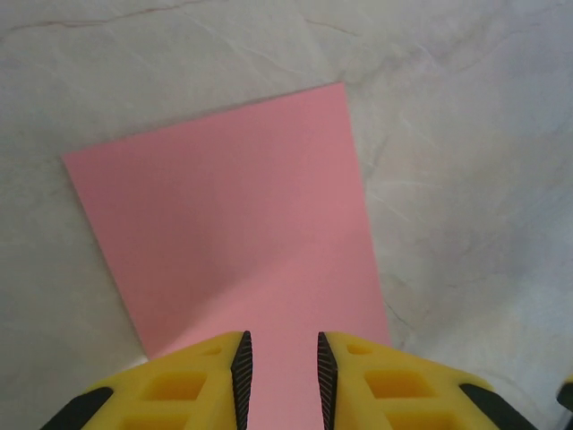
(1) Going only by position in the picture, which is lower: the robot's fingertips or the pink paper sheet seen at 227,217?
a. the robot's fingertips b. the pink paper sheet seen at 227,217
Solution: a
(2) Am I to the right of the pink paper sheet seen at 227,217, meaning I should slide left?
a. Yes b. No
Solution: a
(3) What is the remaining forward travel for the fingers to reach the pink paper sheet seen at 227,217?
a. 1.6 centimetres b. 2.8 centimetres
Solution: b
